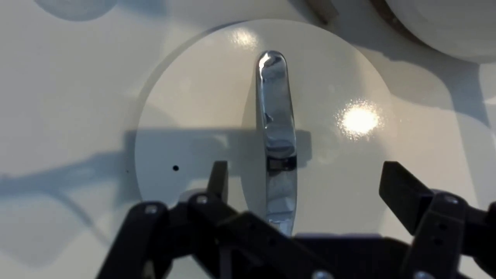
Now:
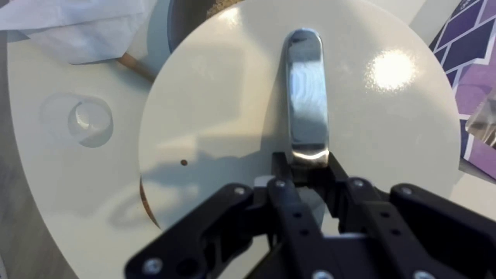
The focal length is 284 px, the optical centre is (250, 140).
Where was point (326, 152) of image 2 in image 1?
moved
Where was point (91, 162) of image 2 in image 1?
[63, 51]
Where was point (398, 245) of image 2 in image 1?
on the gripper
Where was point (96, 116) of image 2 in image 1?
out of view
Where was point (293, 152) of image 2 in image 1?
moved
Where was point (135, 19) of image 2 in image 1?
out of view
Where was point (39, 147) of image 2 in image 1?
out of view
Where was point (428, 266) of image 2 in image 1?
on the gripper
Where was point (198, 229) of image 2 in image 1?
on the gripper
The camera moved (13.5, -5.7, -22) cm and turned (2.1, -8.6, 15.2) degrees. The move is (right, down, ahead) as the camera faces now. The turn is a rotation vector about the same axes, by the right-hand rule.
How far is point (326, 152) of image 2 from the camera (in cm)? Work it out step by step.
Match in image 1: it moved, so can't triangulate
Estimated depth ~ 15.5 cm
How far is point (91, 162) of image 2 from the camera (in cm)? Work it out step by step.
Match in image 1: (63, 51)
Lens distortion: small
Without the rotation = (63, 51) rotated by (-2.1, 8.6, -15.2) degrees = (106, 111)
Shift in y = 111 - 162 = -51 px
Pixels from centre = 111 - 140 = -29 px
Depth = (focal length * move down - pixels from centre * move ahead) / shift = (284 * (-5.7) - (-29) * (-22)) / (-51) = (-1618.8 - 638) / (-51) = -2256.8 / (-51) = 44.3 cm
